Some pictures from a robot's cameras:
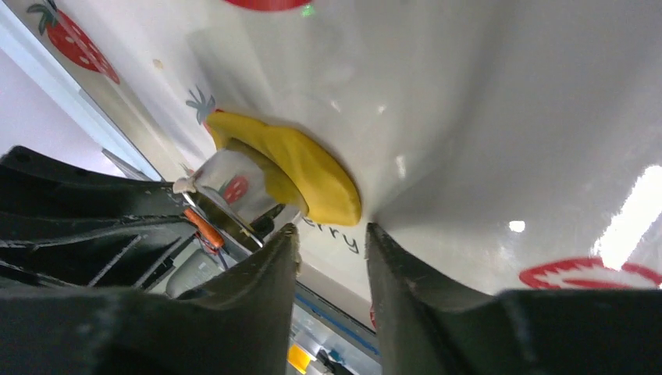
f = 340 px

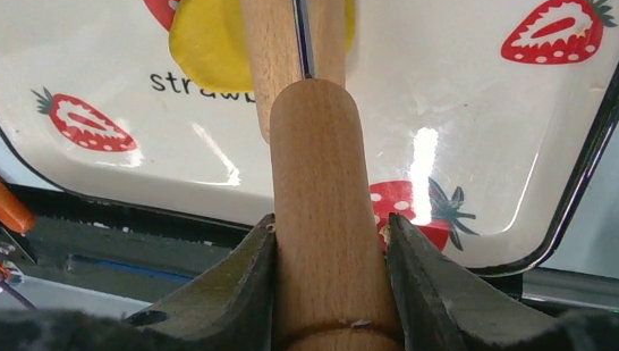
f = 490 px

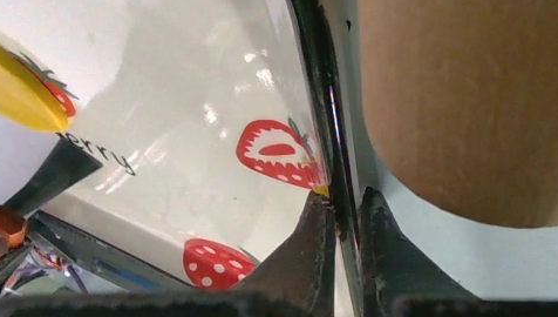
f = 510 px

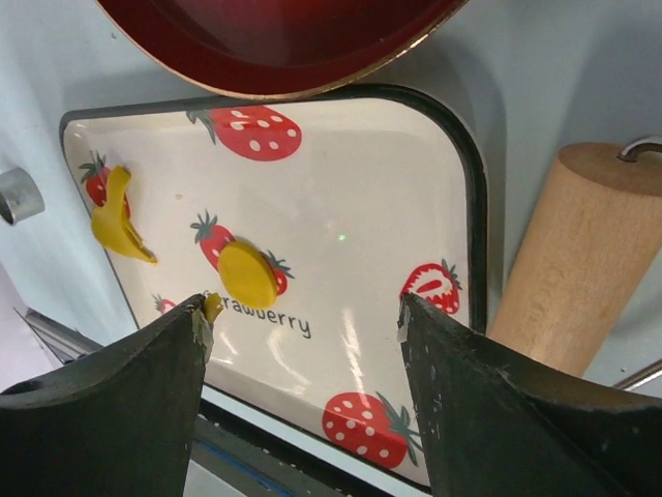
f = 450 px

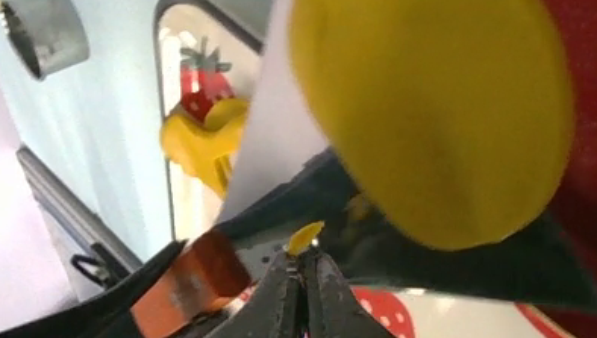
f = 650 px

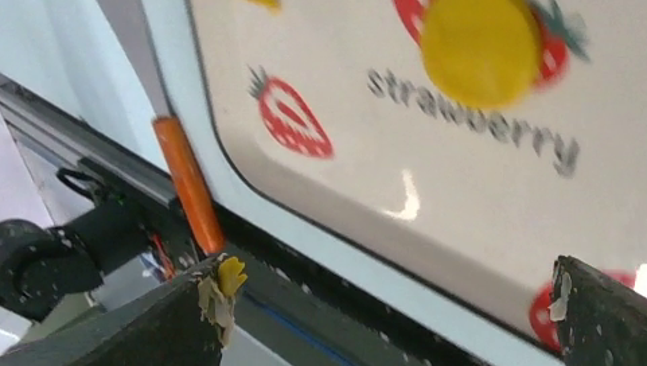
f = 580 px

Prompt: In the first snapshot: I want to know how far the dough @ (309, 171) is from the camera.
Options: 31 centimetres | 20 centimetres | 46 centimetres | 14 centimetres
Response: 14 centimetres

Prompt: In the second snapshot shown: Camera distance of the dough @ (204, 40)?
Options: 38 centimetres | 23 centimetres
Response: 23 centimetres

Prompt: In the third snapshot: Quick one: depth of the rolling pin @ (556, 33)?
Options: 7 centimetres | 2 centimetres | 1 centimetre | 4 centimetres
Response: 4 centimetres

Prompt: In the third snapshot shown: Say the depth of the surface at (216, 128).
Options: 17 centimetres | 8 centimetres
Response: 17 centimetres

